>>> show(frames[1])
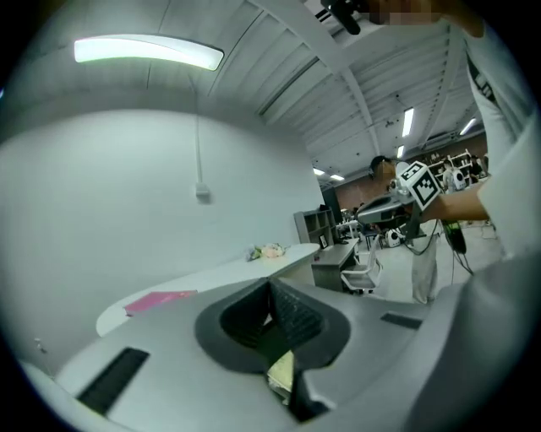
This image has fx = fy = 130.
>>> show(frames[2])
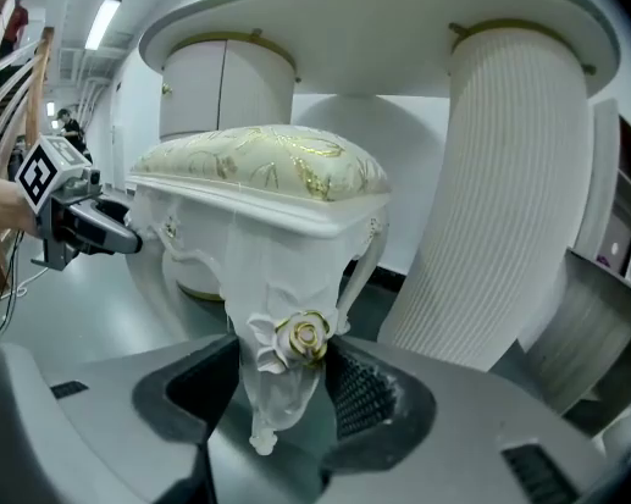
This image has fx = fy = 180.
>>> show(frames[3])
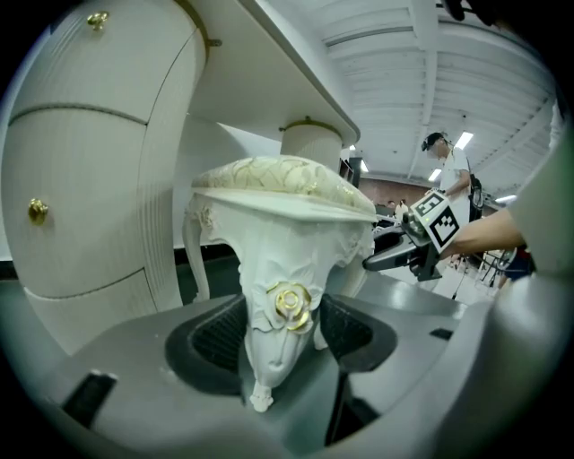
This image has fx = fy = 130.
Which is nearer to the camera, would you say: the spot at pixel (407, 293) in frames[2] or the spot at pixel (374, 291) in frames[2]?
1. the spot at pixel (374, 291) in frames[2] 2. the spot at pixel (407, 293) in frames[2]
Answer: 2. the spot at pixel (407, 293) in frames[2]
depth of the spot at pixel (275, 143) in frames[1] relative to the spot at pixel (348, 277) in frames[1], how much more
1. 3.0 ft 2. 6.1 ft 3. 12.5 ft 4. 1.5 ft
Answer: 4. 1.5 ft
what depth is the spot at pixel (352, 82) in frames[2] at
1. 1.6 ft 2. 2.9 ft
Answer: 1. 1.6 ft
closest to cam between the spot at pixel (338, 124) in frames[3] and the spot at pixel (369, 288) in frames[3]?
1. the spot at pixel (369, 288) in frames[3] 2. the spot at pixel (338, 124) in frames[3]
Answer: 2. the spot at pixel (338, 124) in frames[3]
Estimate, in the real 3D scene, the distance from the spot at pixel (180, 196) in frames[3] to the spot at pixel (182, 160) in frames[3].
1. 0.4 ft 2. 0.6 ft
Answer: 2. 0.6 ft
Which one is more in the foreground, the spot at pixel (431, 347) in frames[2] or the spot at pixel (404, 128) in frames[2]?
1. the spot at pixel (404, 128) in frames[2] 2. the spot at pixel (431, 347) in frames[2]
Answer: 2. the spot at pixel (431, 347) in frames[2]
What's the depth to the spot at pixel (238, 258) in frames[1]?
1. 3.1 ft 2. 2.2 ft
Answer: 1. 3.1 ft
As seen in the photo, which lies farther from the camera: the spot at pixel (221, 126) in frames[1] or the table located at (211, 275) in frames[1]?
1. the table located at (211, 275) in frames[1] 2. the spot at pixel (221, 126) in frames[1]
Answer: 2. the spot at pixel (221, 126) in frames[1]
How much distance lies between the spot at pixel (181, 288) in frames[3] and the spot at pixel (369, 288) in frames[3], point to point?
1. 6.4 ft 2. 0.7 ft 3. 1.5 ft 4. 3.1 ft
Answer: 4. 3.1 ft
